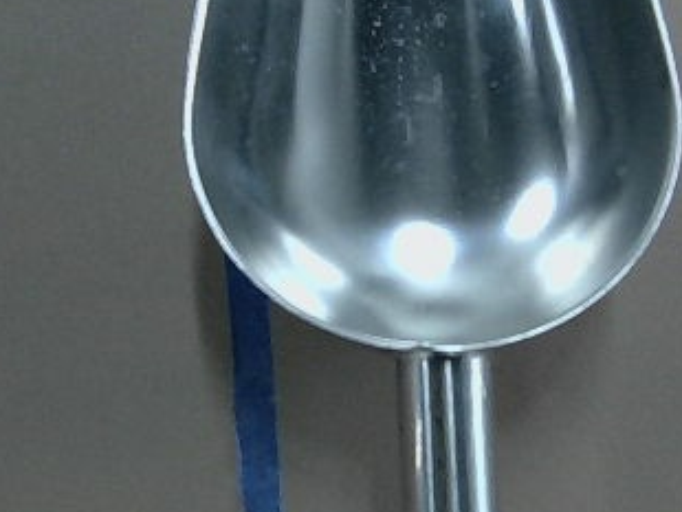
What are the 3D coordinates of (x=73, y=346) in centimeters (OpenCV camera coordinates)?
(-6.3, 2.1, 24.2)

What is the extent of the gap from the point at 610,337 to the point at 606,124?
5.4 cm

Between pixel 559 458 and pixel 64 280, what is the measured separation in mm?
125

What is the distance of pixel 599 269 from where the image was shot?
0.204 metres

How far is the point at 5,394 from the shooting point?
0.792ft

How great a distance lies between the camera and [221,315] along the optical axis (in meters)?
0.242

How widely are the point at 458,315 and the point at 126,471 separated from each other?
0.297 feet

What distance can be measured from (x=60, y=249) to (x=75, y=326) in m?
0.019

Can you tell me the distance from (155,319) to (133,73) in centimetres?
5.9

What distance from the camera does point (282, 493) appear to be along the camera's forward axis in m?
0.240

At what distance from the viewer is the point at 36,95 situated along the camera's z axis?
0.803ft

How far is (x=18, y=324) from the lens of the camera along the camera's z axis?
0.795 feet

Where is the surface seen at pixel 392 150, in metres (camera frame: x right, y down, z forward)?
(0.011, -0.023, 0.226)

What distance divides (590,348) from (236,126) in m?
0.099

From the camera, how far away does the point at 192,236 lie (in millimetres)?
243

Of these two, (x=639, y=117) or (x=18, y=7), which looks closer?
(x=639, y=117)

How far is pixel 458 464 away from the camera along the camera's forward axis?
210mm

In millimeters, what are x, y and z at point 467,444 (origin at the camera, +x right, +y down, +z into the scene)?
(26, 40, 211)

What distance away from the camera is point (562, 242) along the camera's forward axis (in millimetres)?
212

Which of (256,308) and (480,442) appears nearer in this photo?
(480,442)

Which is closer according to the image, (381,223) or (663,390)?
(381,223)
